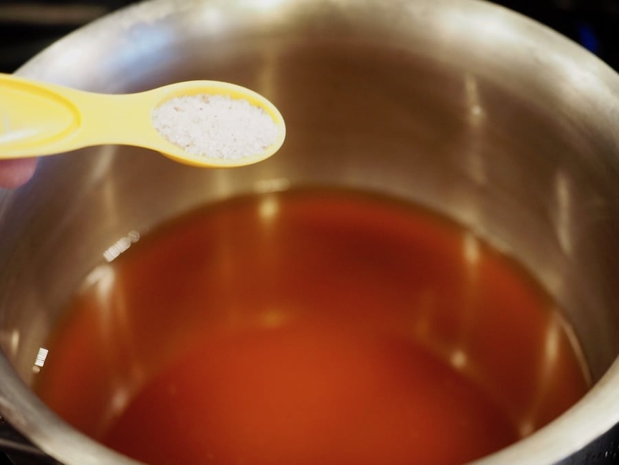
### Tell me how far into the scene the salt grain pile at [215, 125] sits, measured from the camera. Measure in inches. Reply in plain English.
The salt grain pile at [215, 125] sits about 10.9 inches away.

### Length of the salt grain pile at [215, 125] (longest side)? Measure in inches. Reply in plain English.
Best guess, 1.3 inches.

